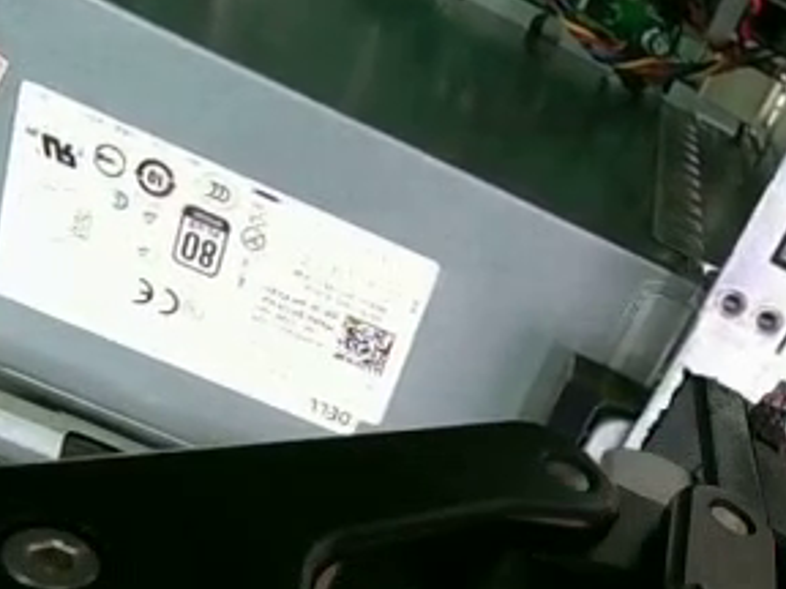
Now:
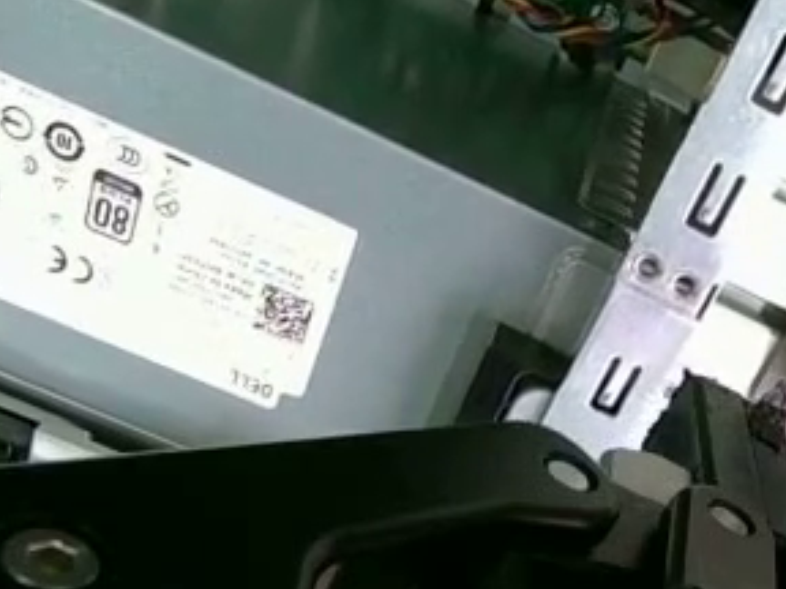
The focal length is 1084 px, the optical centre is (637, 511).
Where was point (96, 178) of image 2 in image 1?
[186, 213]
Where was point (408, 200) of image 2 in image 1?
[491, 235]
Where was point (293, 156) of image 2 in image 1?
[380, 193]
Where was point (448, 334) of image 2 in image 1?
[526, 364]
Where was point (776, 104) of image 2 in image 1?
out of view
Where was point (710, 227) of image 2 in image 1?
out of view
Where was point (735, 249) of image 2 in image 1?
out of view
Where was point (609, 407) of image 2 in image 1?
hidden
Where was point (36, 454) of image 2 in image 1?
hidden
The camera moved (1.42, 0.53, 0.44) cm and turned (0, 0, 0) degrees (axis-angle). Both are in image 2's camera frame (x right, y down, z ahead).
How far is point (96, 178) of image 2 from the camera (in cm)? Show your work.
Match in image 1: (186, 213)
Lens distortion: small
Without the rotation = (186, 213) rotated by (0, 0, 0) degrees = (186, 213)
Parallax in x = 186 - 96 = 90 px
Pixels from centre = 186 - 637 = -451 px
Depth = (focal length · move right - pixels from centre · move ahead) / parallax = (1084 · 1.42 - (-451) · 0.44) / 90 = (1539.28 - (-198.44)) / 90 = 1737.72 / 90 = 19.3 cm
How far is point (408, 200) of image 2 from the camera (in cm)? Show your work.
Match in image 1: (491, 235)
Lens distortion: small
Without the rotation = (491, 235) rotated by (0, 0, 0) degrees = (491, 235)
Parallax in x = 491 - 408 = 83 px
Pixels from centre = 491 - 637 = -146 px
Depth = (focal length · move right - pixels from centre · move ahead) / parallax = (1084 · 1.42 - (-146) · 0.44) / 83 = (1539.28 - (-64.24)) / 83 = 1603.52 / 83 = 19.3 cm
